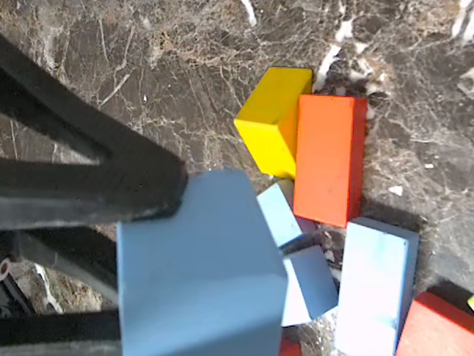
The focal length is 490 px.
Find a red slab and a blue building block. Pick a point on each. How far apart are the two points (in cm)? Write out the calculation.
Red slab: at (449, 349), depth ≈ 20.5 cm
Blue building block: at (199, 260), depth ≈ 8.9 cm
Gap in the image plane ≈ 13.0 cm
Depth gap = 20.5 − 8.9 = 11.6 cm
Straight-line distance = √(gap in the image plane² + depth gap²) = √(13.0² + 11.6²) = 17.4 cm
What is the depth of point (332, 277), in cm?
25.9
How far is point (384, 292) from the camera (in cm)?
22.5
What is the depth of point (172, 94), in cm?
34.6
